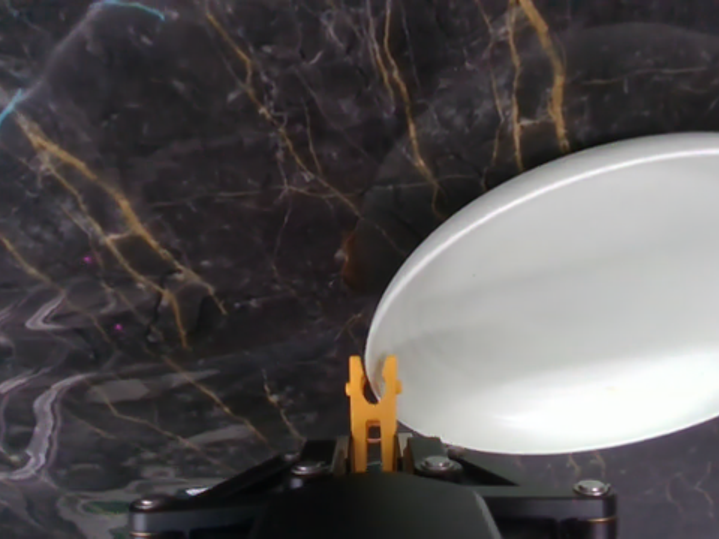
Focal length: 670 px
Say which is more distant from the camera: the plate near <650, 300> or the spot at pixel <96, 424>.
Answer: The spot at pixel <96, 424>.
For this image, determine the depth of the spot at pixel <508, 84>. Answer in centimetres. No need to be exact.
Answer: 20 centimetres.
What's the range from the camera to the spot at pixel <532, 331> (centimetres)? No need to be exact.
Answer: 30 centimetres.
